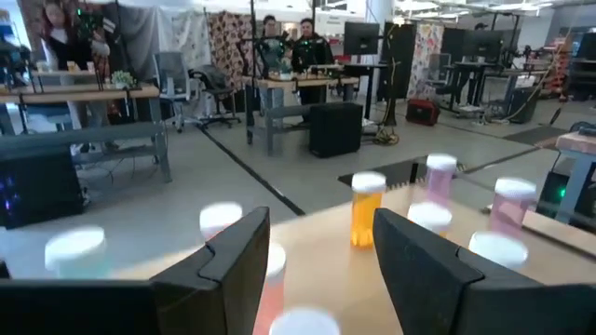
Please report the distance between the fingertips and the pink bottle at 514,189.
20 cm
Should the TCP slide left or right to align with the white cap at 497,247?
right
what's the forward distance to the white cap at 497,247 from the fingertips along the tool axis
4 cm
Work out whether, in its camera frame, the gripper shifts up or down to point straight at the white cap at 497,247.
down
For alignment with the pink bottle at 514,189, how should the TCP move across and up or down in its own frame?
16 cm right; 4 cm down
